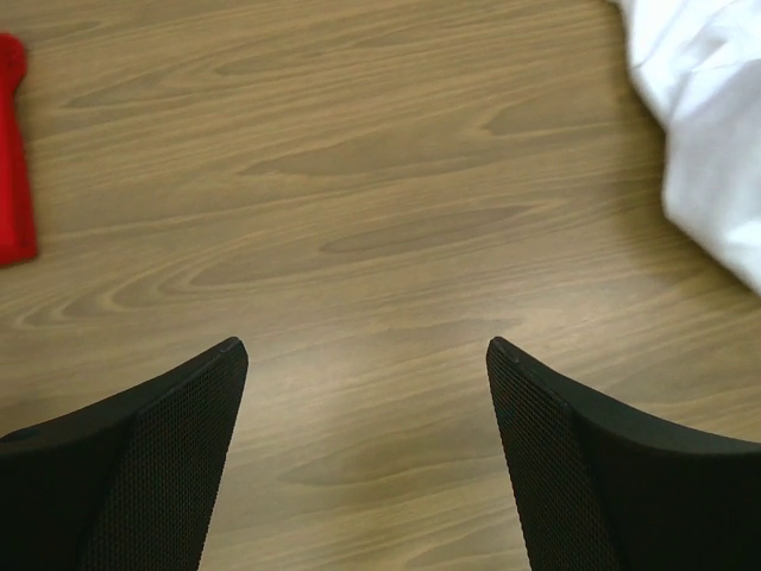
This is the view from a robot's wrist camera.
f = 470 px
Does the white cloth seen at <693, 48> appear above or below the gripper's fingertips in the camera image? Above.
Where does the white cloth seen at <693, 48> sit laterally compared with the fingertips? Right: 0.229m.
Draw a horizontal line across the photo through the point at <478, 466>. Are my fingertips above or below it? Above.
